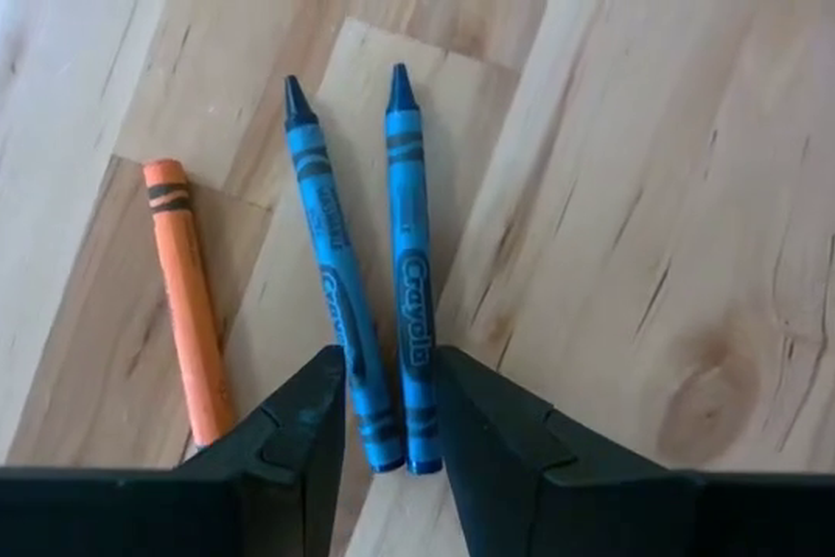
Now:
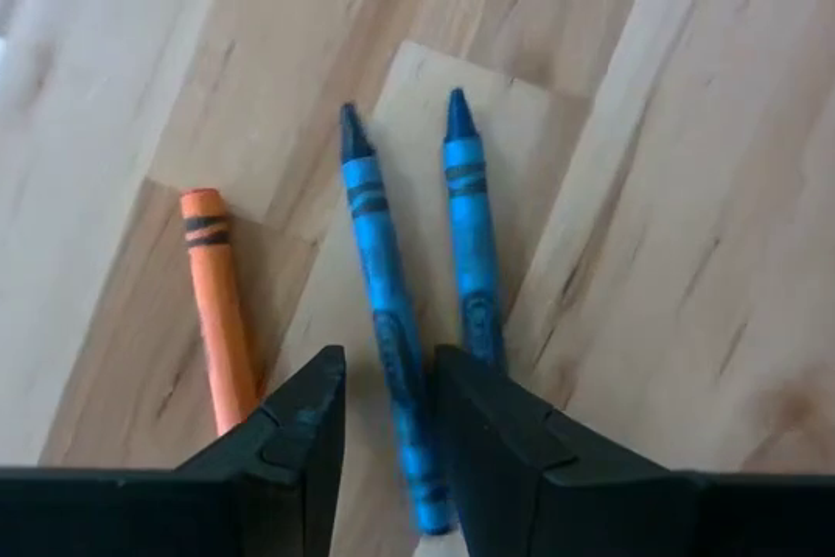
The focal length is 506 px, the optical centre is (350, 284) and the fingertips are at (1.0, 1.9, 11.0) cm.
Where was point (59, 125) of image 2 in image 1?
[32, 105]
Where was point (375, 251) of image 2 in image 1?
[318, 211]
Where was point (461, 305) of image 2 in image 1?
[398, 262]
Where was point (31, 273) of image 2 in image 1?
[9, 246]
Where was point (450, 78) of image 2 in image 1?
[390, 53]
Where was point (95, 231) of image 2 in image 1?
[67, 203]
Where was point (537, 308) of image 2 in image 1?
[475, 264]
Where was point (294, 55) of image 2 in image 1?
[246, 34]
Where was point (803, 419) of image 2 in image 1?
[722, 360]
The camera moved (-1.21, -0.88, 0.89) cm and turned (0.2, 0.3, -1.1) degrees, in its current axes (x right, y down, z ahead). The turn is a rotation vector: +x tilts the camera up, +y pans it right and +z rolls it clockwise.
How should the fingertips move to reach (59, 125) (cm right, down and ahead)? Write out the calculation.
Match in image 1: (32, 105)
Lens distortion: small, but there's too little parallax to triangulate reliably
Depth: about 11.7 cm
Right of the camera = (x - centre x) * depth / focal length = (59 - 350) * 11.7 / 506 = -6.7 cm
Down from the camera = (y - centre y) * depth / focal length = (125 - 284) * 11.7 / 506 = -3.7 cm
Offset = (right, down, depth) - fingertips = (-6.7, -3.7, 11.7) - (1.0, 1.9, 11.0) = (-7.7, -5.6, 0.7) cm
Between the fingers? no
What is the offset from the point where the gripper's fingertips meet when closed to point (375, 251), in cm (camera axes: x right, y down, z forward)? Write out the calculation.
Match in image 1: (318, 211)
Lens distortion: small
Corrected for the turn = (318, 211) rotated by (-0.2, -0.3, 1.1) degrees = (317, 212)
Parallax in x = 317 - 375 = -58 px
Pixels from centre = 317 - 350 = -33 px
Depth = (focal length * move right - pixels from centre * move ahead) / parallax = (506 * (-1.21) - (-33) * 0.89) / (-58) = (-612.26 - (-29.37)) / (-58) = -582.89 / (-58) = 10.0 cm
Right of the camera = (x - centre x) * depth / focal length = (375 - 350) * 10.0 / 506 = 0.5 cm
Down from the camera = (y - centre y) * depth / focal length = (251 - 284) * 10.0 / 506 = -0.7 cm
Offset = (right, down, depth) - fingertips = (0.5, -0.7, 10.0) - (1.0, 1.9, 11.0) = (-0.5, -2.6, -1.0) cm
Between the fingers? no
